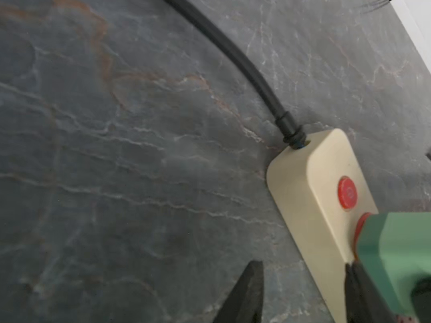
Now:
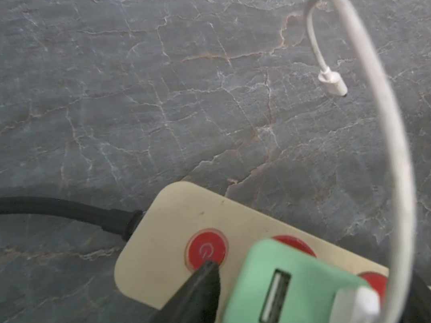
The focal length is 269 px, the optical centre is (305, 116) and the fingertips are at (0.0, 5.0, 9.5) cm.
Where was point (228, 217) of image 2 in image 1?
[359, 180]
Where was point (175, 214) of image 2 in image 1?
[340, 153]
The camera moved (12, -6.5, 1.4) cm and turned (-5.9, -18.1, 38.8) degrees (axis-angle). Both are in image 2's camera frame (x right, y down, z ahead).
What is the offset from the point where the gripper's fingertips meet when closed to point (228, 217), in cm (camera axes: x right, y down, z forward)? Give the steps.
Match in image 1: (359, 180)
Lens distortion: small
With the camera's turn undone = (359, 180) rotated by (5.9, 18.1, -38.8) degrees = (473, 76)
Parallax in x = 473 - 228 = 245 px
Pixels from centre = 473 - 305 = 168 px
Depth = (focal length * move right - pixels from centre * move ahead) / parallax = (269 * 12 - 168 * 1.4) / 245 = (3228 - 235.2) / 245 = 2992.8 / 245 = 12.2 cm
Right of the camera: about -3.5 cm
Down from the camera: about 4.3 cm
From the fingertips = (right, down, depth) - fingertips = (-3.5, 4.3, 12.2) - (0.0, 5.0, 9.5) = (-3.5, -0.7, 2.7) cm
Is that point where the fingertips would close? no
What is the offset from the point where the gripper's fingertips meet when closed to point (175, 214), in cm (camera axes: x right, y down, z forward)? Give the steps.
Match in image 1: (340, 153)
Lens distortion: small
With the camera's turn undone = (340, 153) rotated by (5.9, 18.1, -38.8) degrees = (435, 66)
Parallax in x = 435 - 175 = 260 px
Pixels from centre = 435 - 305 = 130 px
Depth = (focal length * move right - pixels from centre * move ahead) / parallax = (269 * 12 - 130 * 1.4) / 260 = (3228 - 182) / 260 = 3046 / 260 = 11.7 cm
Right of the camera: about -5.7 cm
Down from the camera: about 4.0 cm
From the fingertips = (right, down, depth) - fingertips = (-5.7, 4.0, 11.7) - (0.0, 5.0, 9.5) = (-5.7, -1.0, 2.2) cm
Is that point where the fingertips would close? no
